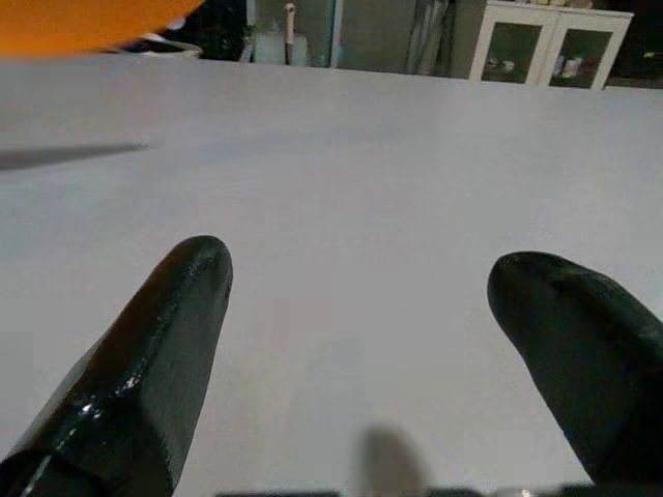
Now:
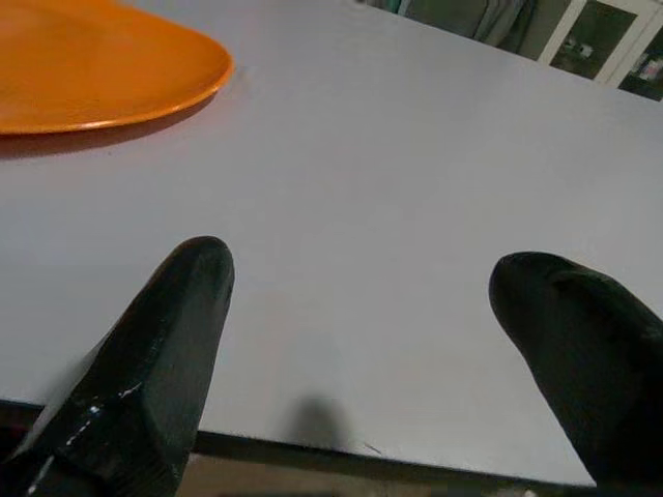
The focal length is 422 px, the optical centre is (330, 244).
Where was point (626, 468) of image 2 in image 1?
on the gripper
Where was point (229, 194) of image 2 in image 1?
hidden
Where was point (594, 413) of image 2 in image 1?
on the gripper
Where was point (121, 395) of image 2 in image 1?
on the gripper
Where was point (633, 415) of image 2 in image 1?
on the gripper
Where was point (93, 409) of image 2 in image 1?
on the gripper
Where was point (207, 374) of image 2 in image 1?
on the gripper
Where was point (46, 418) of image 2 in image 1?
on the gripper
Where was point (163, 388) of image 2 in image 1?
on the gripper
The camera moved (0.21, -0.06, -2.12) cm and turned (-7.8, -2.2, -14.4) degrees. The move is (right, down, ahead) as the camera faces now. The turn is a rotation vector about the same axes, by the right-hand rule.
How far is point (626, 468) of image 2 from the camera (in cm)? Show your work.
In image 1: it moves with the camera, so can't triangulate
Depth by eye ~ 6.7 cm
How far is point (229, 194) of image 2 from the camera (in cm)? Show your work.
In image 1: hidden, so can't triangulate
Depth by eye ~ 19.7 cm
